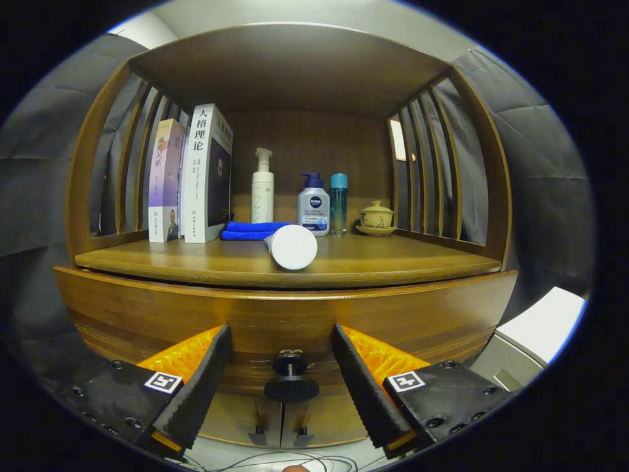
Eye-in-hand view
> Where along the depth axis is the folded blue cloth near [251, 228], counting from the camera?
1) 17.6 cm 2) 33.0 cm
2
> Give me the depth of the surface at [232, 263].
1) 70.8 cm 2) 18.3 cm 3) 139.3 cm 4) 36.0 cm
2
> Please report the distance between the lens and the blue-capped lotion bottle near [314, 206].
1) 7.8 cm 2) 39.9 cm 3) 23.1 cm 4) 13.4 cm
2
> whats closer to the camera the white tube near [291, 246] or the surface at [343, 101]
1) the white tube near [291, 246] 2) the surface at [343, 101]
1
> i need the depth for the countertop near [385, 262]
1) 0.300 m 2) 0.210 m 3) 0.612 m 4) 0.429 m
2
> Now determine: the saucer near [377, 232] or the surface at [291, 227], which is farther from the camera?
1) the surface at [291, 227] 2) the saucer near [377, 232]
2
